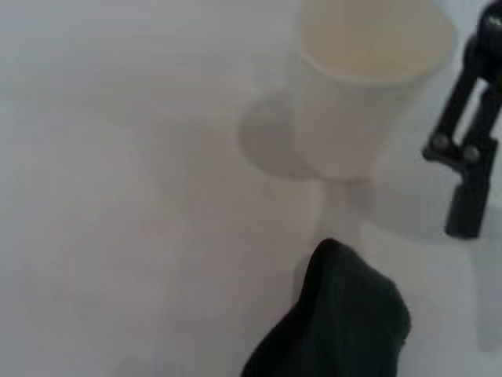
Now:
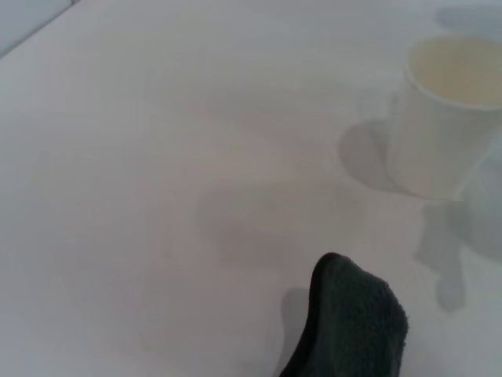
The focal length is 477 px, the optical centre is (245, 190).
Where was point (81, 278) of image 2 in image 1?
out of view
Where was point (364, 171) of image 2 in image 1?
[274, 158]
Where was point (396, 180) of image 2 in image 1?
[311, 164]
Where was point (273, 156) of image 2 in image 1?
[165, 155]
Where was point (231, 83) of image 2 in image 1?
[108, 64]
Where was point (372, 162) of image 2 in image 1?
[282, 145]
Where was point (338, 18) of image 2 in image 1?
out of view
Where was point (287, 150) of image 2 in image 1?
[182, 144]
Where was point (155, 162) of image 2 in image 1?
[16, 185]
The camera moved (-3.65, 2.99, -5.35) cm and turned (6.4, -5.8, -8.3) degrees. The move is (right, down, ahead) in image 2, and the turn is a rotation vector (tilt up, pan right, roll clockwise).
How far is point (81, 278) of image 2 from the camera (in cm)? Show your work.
In image 1: out of view, so can't triangulate
Depth ≈ 26.6 cm
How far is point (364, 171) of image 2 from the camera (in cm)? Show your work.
In image 1: (274, 158)
Lens distortion: small
With the camera's turn undone = (274, 158) rotated by (-6.4, 5.8, 8.3) degrees = (323, 219)
Parallax in y = 219 − 171 = 48 px
Pixels from centre = 219 − 190 = 29 px
Depth = (focal length × move down − pixels from centre × move ahead) / parallax = (477 × 2.99 − 29 × (-5.35)) / 48 = (1426.23 − (-155.15)) / 48 = 1581.38 / 48 = 32.9 cm
